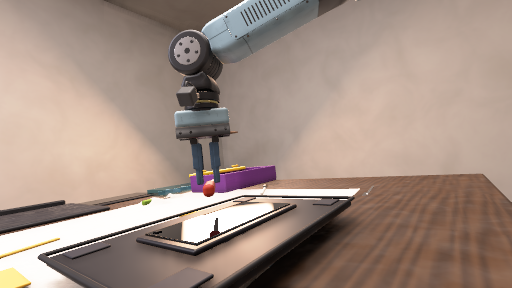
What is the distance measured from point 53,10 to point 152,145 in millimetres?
1468

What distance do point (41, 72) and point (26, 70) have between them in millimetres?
94

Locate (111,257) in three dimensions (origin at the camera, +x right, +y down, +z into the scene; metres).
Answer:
(-0.189, 0.148, 0.329)

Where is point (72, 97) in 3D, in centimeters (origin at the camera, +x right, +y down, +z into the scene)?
(-163.7, -41.5, 225.1)

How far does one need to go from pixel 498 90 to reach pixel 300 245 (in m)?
2.399

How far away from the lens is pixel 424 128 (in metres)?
2.206

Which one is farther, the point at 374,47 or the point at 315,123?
the point at 315,123

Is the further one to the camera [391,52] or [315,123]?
[315,123]

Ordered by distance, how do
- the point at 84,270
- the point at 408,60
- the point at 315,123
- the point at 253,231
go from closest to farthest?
1. the point at 84,270
2. the point at 253,231
3. the point at 408,60
4. the point at 315,123

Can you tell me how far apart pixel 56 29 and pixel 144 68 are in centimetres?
81.3

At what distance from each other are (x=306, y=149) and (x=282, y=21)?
99.75 inches

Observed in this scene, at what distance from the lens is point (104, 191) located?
7.785ft

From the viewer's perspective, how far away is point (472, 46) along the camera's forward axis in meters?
2.003

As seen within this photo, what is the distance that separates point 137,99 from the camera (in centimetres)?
273.3

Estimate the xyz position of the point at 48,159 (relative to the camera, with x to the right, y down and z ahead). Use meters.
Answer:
(-1.700, 0.127, 2.067)

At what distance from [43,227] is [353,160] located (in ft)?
8.014

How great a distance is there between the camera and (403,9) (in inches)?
89.70

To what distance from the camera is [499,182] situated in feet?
6.329

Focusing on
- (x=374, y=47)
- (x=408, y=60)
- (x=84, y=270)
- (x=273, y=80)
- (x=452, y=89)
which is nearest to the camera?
(x=84, y=270)

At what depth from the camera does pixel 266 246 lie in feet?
1.018

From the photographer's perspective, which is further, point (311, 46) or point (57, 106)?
point (311, 46)

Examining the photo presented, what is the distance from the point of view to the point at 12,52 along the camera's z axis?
1.964 meters

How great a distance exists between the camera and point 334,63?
266.7 centimetres
